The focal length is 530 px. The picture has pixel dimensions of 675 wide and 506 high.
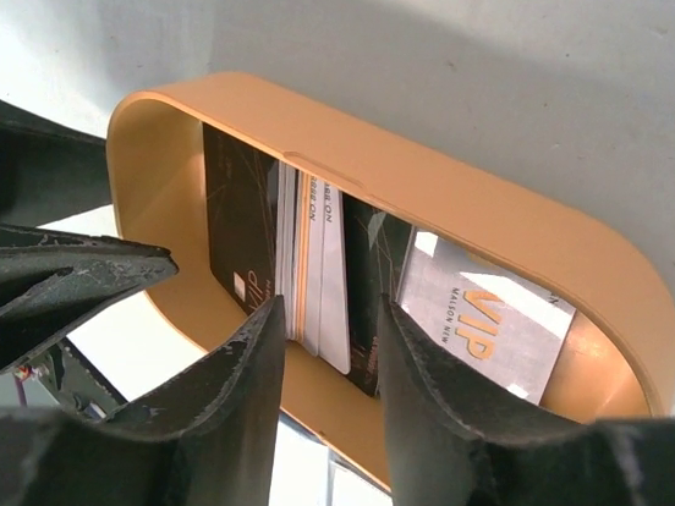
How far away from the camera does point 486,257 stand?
11.5 centimetres

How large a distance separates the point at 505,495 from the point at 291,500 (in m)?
0.284

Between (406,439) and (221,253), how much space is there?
140 millimetres

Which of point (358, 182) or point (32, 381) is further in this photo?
point (32, 381)

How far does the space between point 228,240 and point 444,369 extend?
0.441 ft

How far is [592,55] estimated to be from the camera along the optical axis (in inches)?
4.83

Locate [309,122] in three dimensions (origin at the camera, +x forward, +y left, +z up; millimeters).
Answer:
(153, 8, 38)

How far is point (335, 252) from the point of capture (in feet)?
0.568

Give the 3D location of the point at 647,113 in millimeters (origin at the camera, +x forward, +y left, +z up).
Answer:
(121, -72, 32)

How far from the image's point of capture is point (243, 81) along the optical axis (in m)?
0.173

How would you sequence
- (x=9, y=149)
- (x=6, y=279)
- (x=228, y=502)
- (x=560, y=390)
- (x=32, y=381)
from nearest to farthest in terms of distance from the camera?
1. (x=228, y=502)
2. (x=560, y=390)
3. (x=6, y=279)
4. (x=9, y=149)
5. (x=32, y=381)

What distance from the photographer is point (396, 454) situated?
0.109 m

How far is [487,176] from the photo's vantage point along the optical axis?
14.5cm

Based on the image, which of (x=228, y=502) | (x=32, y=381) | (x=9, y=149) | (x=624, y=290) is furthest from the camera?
(x=32, y=381)

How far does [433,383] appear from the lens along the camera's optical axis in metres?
0.087

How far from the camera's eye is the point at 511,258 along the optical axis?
0.113m

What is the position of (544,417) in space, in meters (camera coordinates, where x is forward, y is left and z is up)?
(0.071, -0.028, -0.022)

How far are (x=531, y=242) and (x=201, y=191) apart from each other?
0.463ft

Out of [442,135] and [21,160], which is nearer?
[442,135]

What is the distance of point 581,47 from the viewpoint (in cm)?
12.3

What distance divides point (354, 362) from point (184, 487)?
0.471 feet

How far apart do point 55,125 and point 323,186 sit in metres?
0.116

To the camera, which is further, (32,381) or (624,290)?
(32,381)
